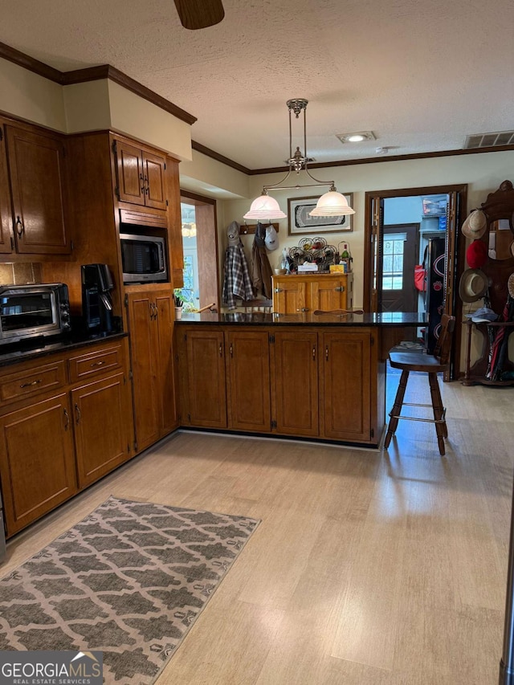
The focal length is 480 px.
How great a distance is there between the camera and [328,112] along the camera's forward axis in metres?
3.81

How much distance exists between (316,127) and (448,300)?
2.51 meters

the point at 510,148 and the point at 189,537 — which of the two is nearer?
the point at 189,537

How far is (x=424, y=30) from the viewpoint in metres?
2.50

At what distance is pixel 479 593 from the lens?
195 cm

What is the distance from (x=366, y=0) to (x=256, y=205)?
1629 mm

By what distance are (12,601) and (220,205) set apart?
16.0ft

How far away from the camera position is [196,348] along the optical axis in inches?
149

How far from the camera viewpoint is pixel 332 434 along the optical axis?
3508 millimetres

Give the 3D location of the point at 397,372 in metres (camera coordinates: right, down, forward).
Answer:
(1.84, 0.39, 6.33)

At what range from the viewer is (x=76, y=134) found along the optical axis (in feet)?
9.90

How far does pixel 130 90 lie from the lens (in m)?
3.10

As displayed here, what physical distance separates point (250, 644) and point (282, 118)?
363cm

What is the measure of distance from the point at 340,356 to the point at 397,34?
1917 millimetres

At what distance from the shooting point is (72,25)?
236 cm

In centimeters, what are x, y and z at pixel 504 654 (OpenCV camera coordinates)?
(54, 68, 106)

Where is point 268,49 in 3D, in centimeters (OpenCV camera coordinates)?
(6, -163, 268)

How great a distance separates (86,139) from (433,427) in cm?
330

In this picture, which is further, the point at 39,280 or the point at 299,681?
the point at 39,280

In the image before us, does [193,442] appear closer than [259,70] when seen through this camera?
No

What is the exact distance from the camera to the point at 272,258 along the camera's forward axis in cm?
600

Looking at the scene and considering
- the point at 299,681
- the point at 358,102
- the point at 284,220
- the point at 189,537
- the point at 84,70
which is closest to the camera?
the point at 299,681

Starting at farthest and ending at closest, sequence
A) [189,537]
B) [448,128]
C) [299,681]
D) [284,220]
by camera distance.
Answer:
[284,220]
[448,128]
[189,537]
[299,681]
